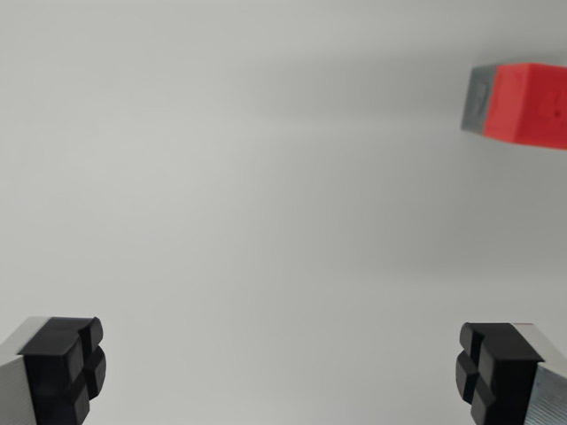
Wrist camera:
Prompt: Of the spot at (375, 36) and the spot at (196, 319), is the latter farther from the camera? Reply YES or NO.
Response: YES

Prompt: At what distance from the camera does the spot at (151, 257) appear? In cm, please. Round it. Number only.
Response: 45

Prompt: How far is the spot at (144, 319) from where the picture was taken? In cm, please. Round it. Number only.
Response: 47

